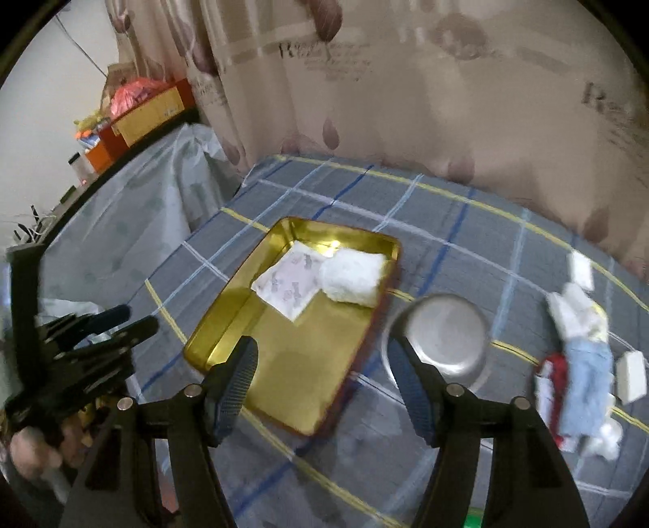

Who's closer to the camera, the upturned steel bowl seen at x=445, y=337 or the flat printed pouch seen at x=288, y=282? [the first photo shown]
Between the upturned steel bowl seen at x=445, y=337 and the flat printed pouch seen at x=288, y=282, the one more in the foreground is the upturned steel bowl.
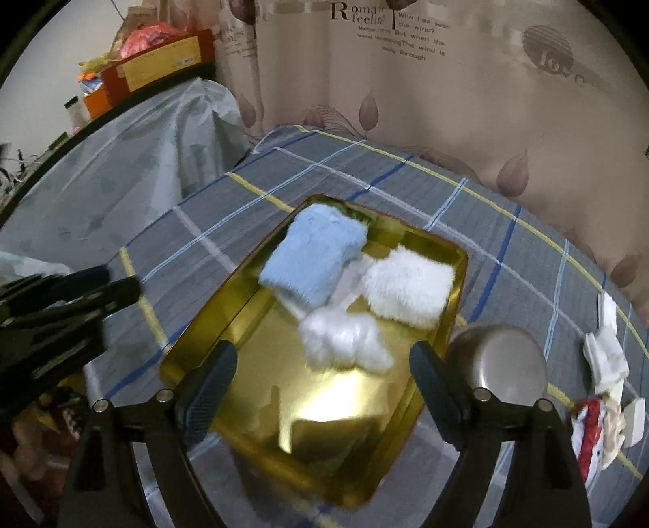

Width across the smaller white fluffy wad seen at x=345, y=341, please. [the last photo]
The smaller white fluffy wad seen at x=345, y=341 is roughly 0.043 m across.
